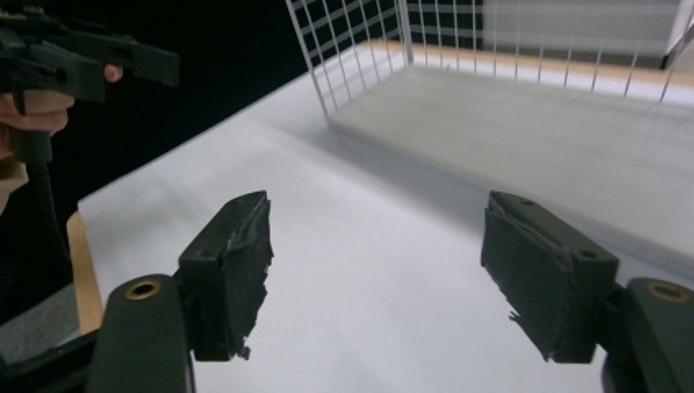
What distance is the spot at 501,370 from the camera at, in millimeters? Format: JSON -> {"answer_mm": 195}
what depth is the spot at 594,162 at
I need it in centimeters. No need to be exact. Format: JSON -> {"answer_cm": 28}
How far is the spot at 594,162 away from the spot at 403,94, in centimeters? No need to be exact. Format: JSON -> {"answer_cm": 22}
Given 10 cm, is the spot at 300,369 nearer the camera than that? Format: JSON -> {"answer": false}
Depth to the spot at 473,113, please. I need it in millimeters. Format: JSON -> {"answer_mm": 369}
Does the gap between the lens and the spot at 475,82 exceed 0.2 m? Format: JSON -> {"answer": true}
